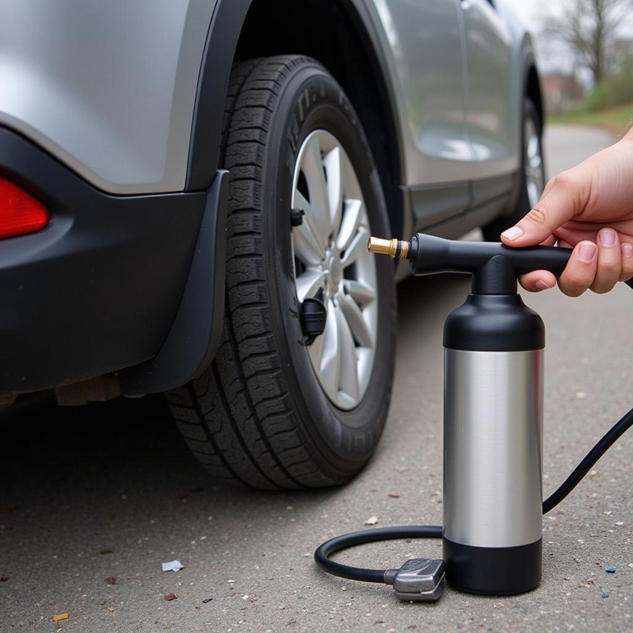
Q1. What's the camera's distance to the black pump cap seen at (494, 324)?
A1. around 97.7 cm

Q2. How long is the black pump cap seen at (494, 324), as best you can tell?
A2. around 7.3 cm

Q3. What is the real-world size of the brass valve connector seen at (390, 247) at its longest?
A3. around 3.3 cm

